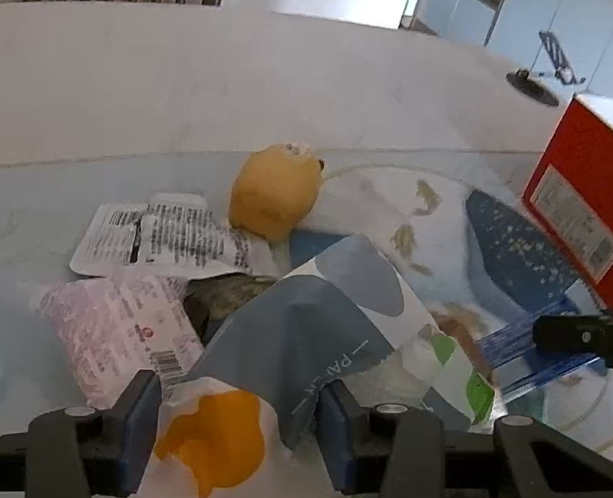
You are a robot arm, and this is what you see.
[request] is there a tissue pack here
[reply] yes
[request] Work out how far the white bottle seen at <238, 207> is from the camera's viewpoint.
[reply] I can't spot any white bottle.
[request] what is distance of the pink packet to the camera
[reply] The distance from the camera to the pink packet is 8.8 in.
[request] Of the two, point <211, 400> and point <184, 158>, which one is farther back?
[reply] Between point <211, 400> and point <184, 158>, the more distant from the lens is point <184, 158>.
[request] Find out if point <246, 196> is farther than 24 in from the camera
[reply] no
